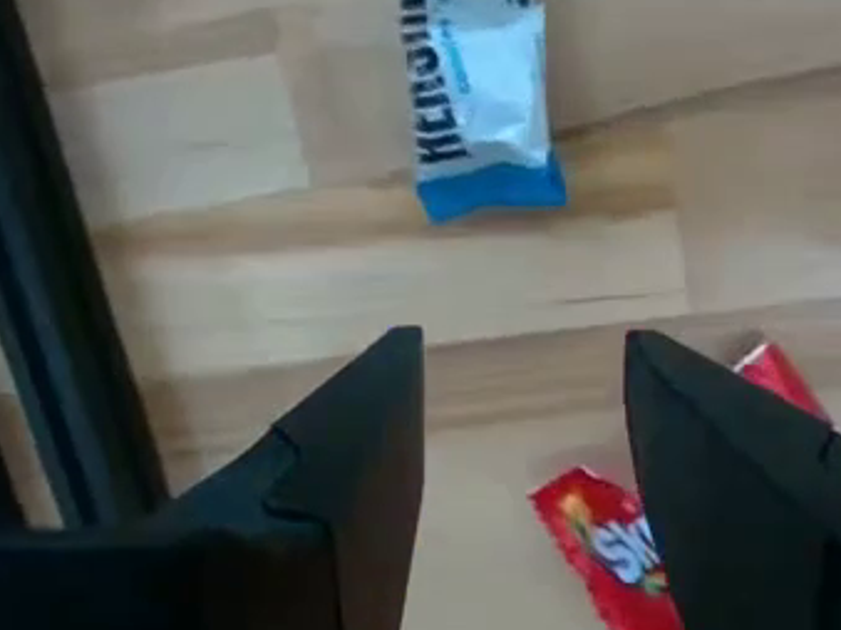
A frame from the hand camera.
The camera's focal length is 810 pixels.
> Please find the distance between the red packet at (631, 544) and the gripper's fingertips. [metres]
The gap is 0.096 metres.
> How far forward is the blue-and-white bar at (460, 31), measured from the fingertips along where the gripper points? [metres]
About 0.066 metres.
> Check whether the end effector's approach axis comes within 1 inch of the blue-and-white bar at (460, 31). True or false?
False.
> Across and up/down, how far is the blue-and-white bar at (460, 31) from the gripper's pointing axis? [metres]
You'd move 0.009 metres left and 0.037 metres up.
